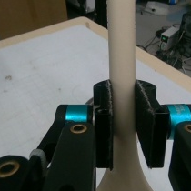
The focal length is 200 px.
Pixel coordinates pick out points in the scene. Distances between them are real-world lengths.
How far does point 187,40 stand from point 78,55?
4.488ft

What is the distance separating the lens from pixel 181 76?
0.521 m

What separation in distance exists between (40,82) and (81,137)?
1.583 feet

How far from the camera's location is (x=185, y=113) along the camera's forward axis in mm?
74

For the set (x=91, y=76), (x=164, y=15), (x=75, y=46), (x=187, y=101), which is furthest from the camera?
(x=164, y=15)

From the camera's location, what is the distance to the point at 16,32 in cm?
193.1

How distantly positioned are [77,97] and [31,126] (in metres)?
0.123

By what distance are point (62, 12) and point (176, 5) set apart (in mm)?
1653

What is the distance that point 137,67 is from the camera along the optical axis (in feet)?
1.809

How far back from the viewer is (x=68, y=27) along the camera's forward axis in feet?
2.481

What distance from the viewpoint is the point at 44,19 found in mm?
1972

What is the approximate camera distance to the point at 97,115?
0.247ft

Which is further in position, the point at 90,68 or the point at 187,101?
the point at 90,68

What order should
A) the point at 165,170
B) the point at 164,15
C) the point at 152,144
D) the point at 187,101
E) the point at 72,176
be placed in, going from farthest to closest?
the point at 164,15 > the point at 187,101 > the point at 165,170 > the point at 152,144 > the point at 72,176

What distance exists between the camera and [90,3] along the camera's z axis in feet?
5.895

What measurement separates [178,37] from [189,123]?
185.0 centimetres

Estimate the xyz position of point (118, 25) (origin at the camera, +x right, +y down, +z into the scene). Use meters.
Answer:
(0.010, -0.031, 0.087)

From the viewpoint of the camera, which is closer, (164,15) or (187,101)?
(187,101)

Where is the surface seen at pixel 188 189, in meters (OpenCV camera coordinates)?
(0.029, 0.029, 0.060)

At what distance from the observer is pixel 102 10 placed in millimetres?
1492

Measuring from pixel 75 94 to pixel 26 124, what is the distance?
0.127 m

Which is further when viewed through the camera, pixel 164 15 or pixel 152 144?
pixel 164 15

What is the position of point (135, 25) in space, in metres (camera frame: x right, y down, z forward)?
(0.469, -0.805, 2.244)
